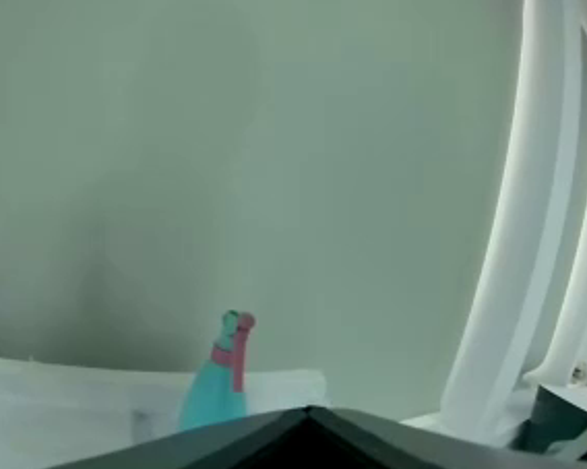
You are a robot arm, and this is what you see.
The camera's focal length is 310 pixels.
How far away from the viewer does point x=207, y=226 sit?

About 55.8 centimeters

So how far away from us is point x=302, y=56 in this picture?

About 58.2 centimeters

Depth of point x=288, y=251 from the viewer?

About 63.6 centimeters

From the camera's point of view, is point x=94, y=443 or point x=344, y=46 farther away?

Point x=344, y=46

